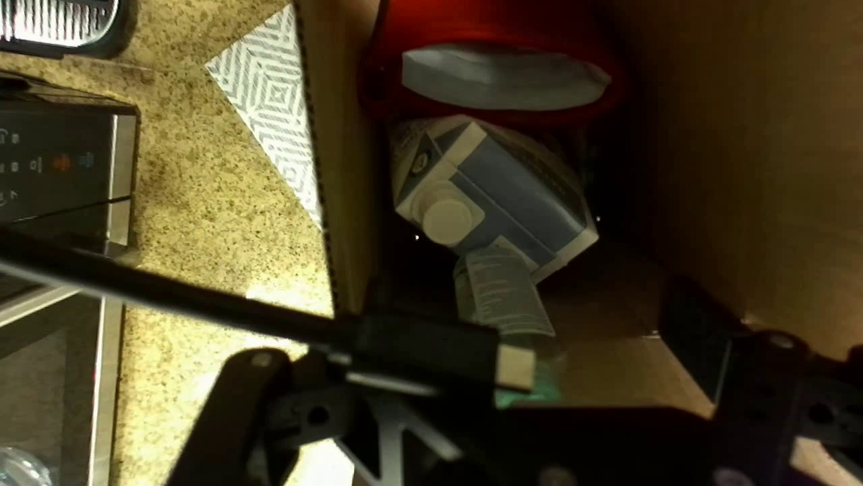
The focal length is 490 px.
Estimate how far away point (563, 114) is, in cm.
29.9
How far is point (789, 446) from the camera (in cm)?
7.8
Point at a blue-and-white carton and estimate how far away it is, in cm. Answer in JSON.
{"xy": [498, 190], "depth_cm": 24.0}
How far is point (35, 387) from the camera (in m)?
0.387
